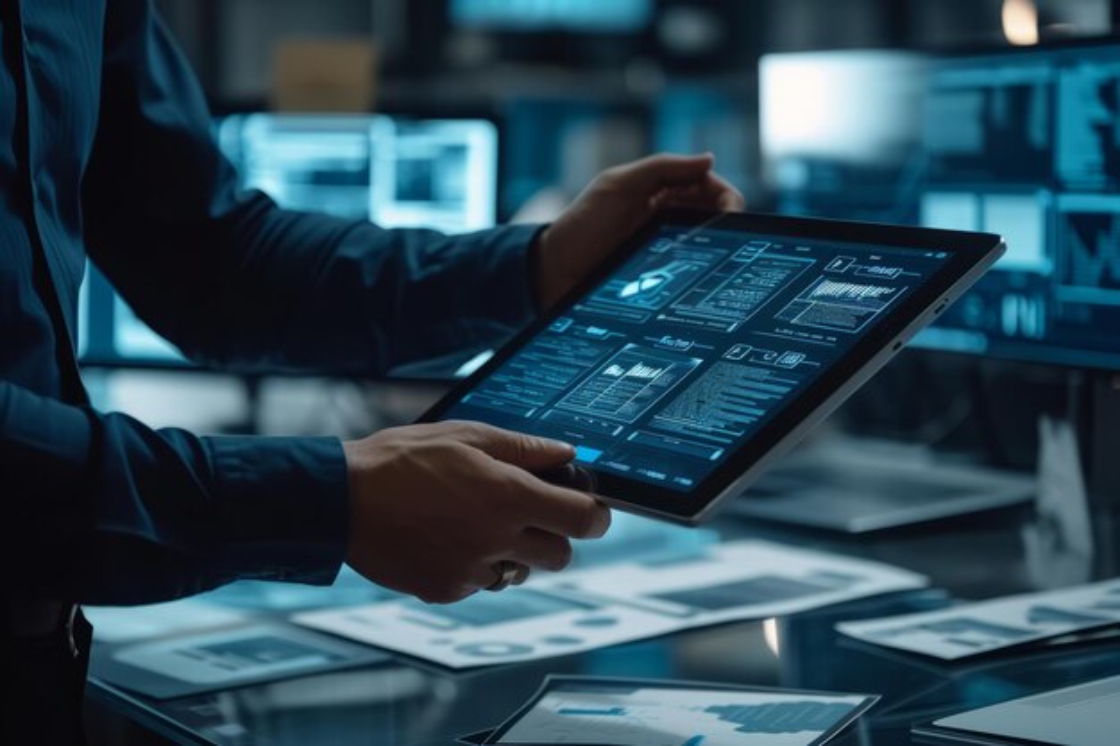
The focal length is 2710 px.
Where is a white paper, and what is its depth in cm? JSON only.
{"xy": [614, 605], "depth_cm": 169.0}
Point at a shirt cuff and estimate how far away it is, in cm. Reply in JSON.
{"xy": [281, 507], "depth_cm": 135.8}
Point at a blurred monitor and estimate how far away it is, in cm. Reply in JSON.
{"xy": [330, 186], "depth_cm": 237.4}
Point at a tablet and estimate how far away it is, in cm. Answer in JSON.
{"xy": [716, 349], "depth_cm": 146.4}
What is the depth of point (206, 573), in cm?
136.1
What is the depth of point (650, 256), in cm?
160.4
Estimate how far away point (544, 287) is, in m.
1.70
